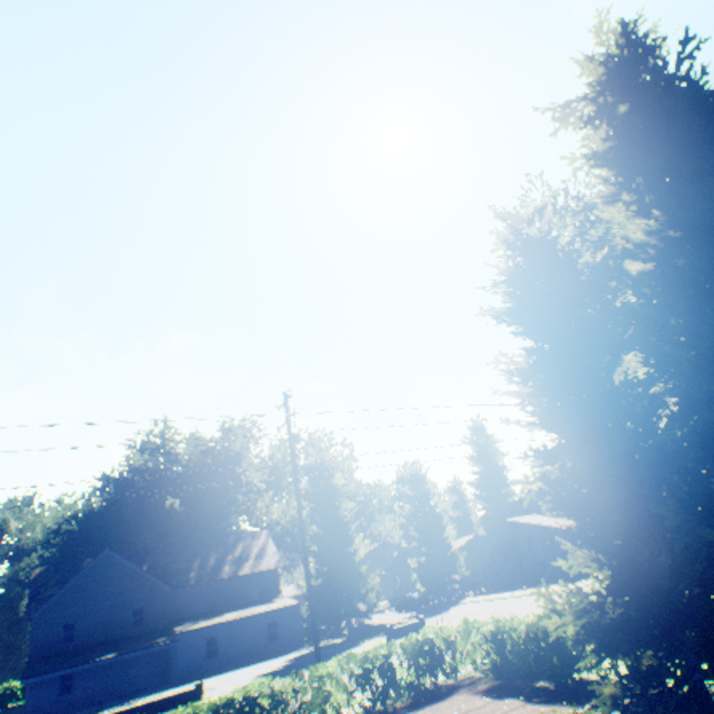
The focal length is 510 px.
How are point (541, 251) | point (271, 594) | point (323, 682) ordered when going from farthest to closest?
point (271, 594) → point (323, 682) → point (541, 251)

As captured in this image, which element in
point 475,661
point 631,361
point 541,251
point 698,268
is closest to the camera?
point 698,268

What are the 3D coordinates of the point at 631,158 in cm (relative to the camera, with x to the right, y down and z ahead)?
(561, -407, 975)

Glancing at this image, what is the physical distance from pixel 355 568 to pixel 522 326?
1470 inches

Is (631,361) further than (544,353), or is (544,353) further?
(631,361)

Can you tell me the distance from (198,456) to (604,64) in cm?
6871

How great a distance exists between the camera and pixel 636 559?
953 cm

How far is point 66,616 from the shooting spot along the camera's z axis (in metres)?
46.0

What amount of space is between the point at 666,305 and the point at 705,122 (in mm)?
3369

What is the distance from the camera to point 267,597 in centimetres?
5206

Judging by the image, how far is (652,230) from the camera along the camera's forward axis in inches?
338

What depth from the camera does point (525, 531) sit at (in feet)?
184

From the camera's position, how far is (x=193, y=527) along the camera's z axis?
59.6 metres

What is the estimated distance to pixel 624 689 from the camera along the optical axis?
980 cm

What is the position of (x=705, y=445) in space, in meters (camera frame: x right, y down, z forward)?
(6.61, 1.64, 9.34)

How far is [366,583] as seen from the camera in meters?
45.0

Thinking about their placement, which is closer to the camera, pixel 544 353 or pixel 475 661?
pixel 544 353

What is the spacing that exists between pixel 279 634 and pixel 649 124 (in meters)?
48.5

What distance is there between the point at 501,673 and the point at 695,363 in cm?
1469

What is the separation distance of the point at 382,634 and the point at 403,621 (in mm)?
3326

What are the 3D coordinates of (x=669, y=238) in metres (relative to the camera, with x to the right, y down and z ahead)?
(5.59, -2.13, 8.57)

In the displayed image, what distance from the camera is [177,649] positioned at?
144 ft

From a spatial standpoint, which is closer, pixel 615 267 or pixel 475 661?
pixel 615 267
